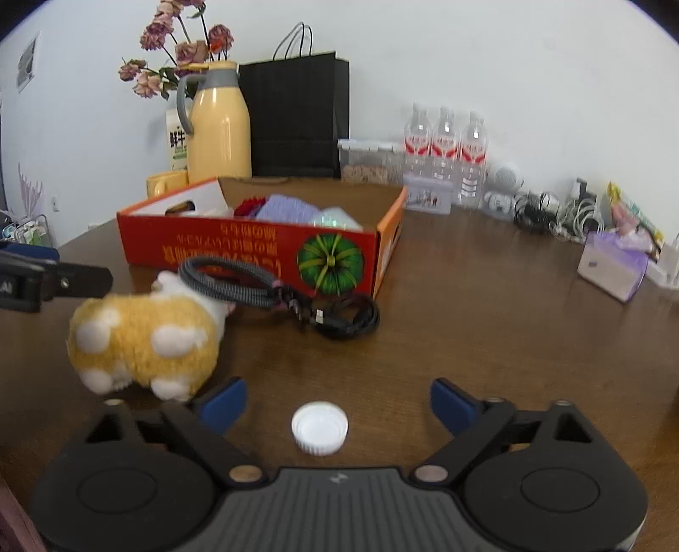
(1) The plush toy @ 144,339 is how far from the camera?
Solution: I'd say 5.8 inches.
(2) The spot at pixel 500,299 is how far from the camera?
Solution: I'd say 12.0 inches.
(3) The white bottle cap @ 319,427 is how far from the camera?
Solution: I'd say 6.4 inches.
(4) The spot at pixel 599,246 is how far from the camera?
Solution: I'd say 13.2 inches.
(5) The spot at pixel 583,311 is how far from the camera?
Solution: I'd say 11.5 inches.
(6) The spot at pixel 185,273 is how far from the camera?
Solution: I'd say 8.2 inches.
